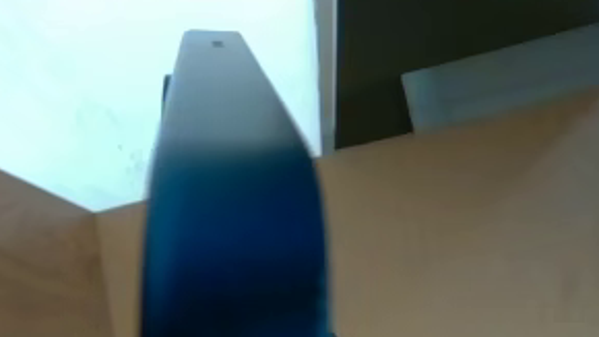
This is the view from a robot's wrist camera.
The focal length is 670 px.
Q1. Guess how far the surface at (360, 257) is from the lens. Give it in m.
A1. 0.930 m, roughly.

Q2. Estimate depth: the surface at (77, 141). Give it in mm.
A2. Approximately 688 mm.

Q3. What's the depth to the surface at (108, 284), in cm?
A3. The surface at (108, 284) sits about 98.0 cm away.

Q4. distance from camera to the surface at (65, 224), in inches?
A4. Close to 34.1 in.

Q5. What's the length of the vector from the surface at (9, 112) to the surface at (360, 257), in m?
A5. About 0.520 m.

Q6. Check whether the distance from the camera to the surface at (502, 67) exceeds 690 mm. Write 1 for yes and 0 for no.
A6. 1

